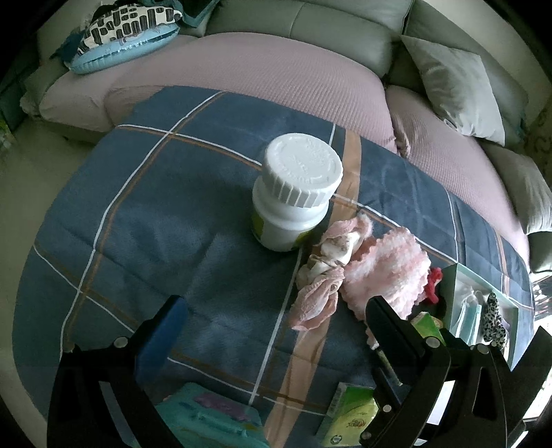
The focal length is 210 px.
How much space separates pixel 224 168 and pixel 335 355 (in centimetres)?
21.3

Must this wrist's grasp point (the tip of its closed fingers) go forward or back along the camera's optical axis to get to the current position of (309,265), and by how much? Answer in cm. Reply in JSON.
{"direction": "forward", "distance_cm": 2.9}

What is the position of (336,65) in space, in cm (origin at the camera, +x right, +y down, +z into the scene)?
(17.4, -48.2, 43.0)

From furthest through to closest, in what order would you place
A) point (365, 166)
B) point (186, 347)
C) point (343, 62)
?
1. point (343, 62)
2. point (365, 166)
3. point (186, 347)

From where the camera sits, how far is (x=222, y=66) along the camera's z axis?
33.9cm

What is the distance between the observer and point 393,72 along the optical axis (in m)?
0.53

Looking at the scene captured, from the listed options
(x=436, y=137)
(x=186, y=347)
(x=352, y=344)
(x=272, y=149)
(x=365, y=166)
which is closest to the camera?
(x=272, y=149)

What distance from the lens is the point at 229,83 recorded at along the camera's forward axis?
31.4 cm

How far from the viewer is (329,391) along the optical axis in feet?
0.48

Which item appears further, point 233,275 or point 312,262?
point 233,275

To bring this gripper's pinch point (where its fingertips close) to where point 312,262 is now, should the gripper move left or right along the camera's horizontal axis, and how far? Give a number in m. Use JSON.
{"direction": "right", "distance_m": 0.028}

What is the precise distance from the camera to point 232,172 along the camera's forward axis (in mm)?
211

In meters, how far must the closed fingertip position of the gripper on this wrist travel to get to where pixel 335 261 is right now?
0.05

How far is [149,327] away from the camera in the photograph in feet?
0.24

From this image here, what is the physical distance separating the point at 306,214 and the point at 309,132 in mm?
185

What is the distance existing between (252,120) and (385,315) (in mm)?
274

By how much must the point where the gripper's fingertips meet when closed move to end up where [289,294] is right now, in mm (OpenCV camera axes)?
(13, 15, 45)

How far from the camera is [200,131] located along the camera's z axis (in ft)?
0.75

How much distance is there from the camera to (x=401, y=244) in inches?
6.27

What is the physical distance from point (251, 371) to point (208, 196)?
16.3 centimetres

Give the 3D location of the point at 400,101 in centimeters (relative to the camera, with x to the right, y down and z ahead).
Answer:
(38.9, -42.1, 46.9)

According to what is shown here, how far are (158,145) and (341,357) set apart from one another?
29.9 cm

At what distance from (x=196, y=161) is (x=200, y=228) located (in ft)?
0.27

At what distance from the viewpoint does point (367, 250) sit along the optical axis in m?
0.16

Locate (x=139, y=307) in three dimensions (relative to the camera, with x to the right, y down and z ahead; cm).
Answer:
(-11.8, 6.1, 14.9)

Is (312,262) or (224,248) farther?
(224,248)
